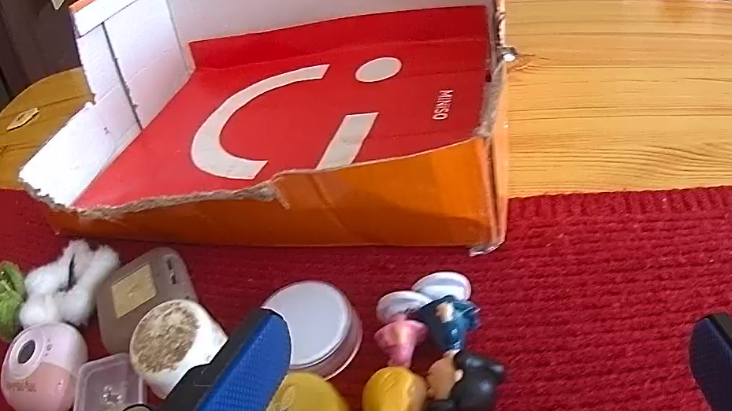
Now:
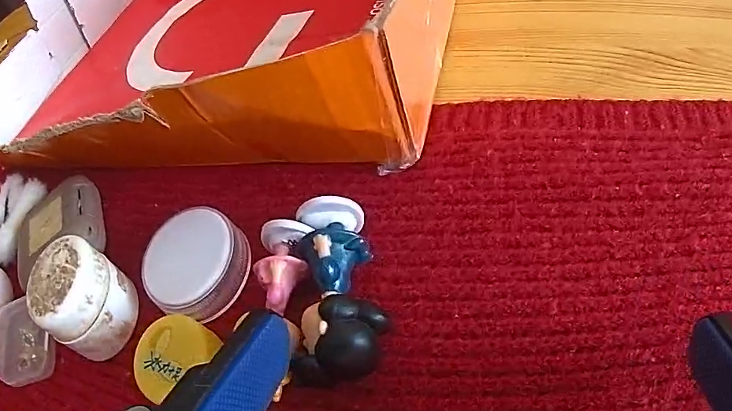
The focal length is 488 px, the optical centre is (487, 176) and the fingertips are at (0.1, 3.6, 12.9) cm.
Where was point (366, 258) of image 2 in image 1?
[476, 323]
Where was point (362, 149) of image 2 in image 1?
[457, 235]
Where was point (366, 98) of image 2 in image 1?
[472, 192]
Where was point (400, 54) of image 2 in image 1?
[497, 156]
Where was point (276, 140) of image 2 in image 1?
[383, 225]
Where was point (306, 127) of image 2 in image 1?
[418, 215]
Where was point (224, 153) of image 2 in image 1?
[325, 236]
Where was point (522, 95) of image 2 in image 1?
[577, 189]
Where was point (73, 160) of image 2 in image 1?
[159, 232]
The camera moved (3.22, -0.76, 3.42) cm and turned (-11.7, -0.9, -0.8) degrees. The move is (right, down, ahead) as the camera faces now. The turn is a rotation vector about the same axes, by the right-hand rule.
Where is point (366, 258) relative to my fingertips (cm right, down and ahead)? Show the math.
In image 1: (476, 323)
Lens distortion: small
Corrected for the turn = (476, 323) rotated by (11.7, 0.9, 0.8) degrees = (483, 219)
Shift in x = 483 - 366 = 117 px
Pixels from centre = 483 - 487 = -4 px
Depth = (focal length · move right - pixels from centre · move ahead) / shift = (488 · 3.22 - (-4) · 3.42) / 117 = (1571.36 - (-13.68)) / 117 = 1585.04 / 117 = 13.5 cm
Right of the camera = (x - centre x) · depth / focal length = (366 - 487) · 13.5 / 488 = -3.3 cm
Down from the camera = (y - centre y) · depth / focal length = (258 - 176) · 13.5 / 488 = 2.3 cm
Offset = (right, down, depth) - fingertips = (-3.3, 2.3, 13.5) - (0.1, 3.6, 12.9) = (-3.4, -1.3, 0.6) cm
Between the fingers? maybe
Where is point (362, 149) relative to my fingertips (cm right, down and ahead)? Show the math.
In image 1: (457, 235)
Lens distortion: small
Corrected for the turn = (457, 235) rotated by (11.7, 0.9, 0.8) degrees = (465, 135)
Shift in x = 465 - 362 = 103 px
Pixels from centre = 465 - 487 = -22 px
Depth = (focal length · move right - pixels from centre · move ahead) / shift = (488 · 3.22 - (-22) · 3.42) / 103 = (1571.36 - (-75.24)) / 103 = 1646.6 / 103 = 16.0 cm
Right of the camera = (x - centre x) · depth / focal length = (362 - 487) · 16.0 / 488 = -4.1 cm
Down from the camera = (y - centre y) · depth / focal length = (149 - 176) · 16.0 / 488 = -0.9 cm
Offset = (right, down, depth) - fingertips = (-4.1, -0.9, 16.0) - (0.1, 3.6, 12.9) = (-4.2, -4.5, 3.1) cm
Between the fingers? no
